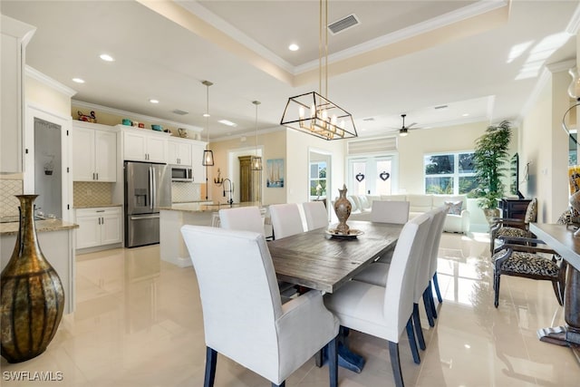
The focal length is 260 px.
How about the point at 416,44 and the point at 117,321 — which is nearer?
the point at 117,321

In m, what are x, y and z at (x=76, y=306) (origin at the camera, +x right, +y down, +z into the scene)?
(-2.16, 1.14, 2.59)

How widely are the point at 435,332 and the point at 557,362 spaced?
0.72m

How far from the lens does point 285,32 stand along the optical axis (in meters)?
2.97

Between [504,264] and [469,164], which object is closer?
[504,264]

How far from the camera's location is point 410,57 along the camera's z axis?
3027mm

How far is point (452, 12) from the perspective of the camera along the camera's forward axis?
2.66m

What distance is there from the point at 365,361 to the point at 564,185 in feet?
11.7

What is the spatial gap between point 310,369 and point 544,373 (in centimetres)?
149

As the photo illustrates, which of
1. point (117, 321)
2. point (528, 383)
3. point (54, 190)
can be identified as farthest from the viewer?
point (54, 190)

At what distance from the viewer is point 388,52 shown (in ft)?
10.1

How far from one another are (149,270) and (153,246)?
1729 mm

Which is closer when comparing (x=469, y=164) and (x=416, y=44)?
(x=416, y=44)

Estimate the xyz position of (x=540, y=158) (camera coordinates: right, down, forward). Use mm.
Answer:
(3844, -542, 3926)

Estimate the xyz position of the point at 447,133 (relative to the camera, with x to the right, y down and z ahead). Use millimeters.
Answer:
(4360, -1659, 7098)

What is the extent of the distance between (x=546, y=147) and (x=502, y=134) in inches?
91.1

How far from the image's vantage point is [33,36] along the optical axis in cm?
262

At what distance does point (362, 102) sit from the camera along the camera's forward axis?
15.5 ft

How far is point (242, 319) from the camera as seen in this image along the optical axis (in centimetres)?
121

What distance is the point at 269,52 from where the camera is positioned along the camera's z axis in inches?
133

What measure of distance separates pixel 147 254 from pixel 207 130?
3.75m

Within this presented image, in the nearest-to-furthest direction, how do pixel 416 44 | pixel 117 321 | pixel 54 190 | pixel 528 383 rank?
1. pixel 528 383
2. pixel 117 321
3. pixel 416 44
4. pixel 54 190

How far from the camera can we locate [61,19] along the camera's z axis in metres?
2.36
